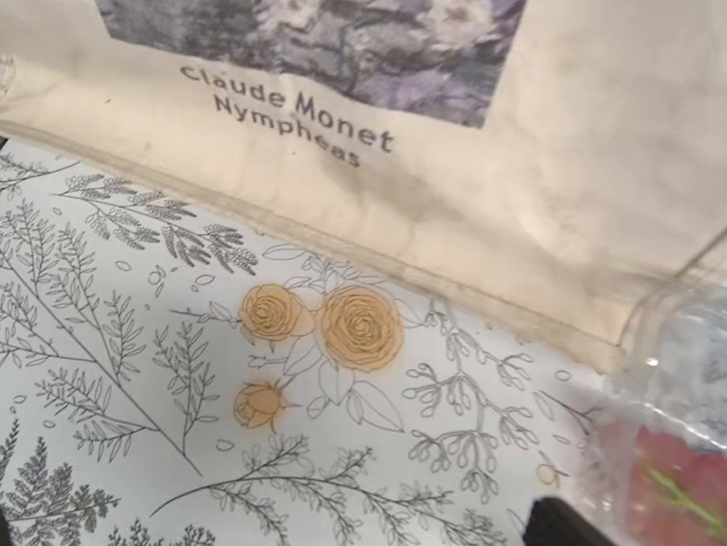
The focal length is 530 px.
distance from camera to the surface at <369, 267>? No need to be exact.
The distance from the camera to the surface at <369, 267> comes out to 0.26 metres.
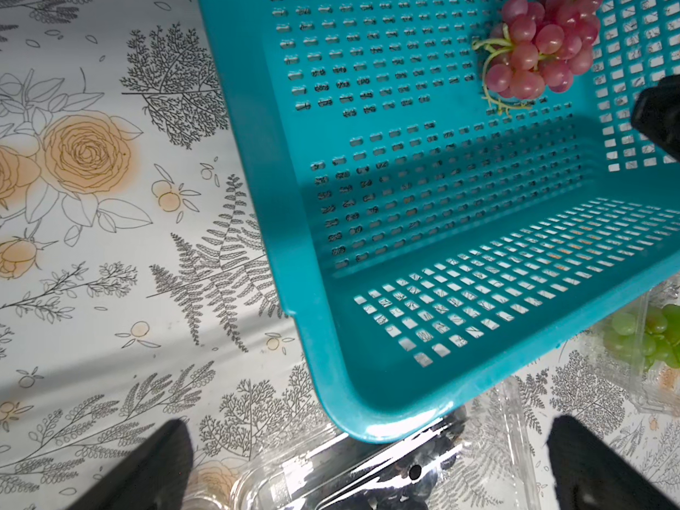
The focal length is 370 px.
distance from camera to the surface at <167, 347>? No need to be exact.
The distance from the camera to the surface at <167, 347> comes out to 0.22 metres.
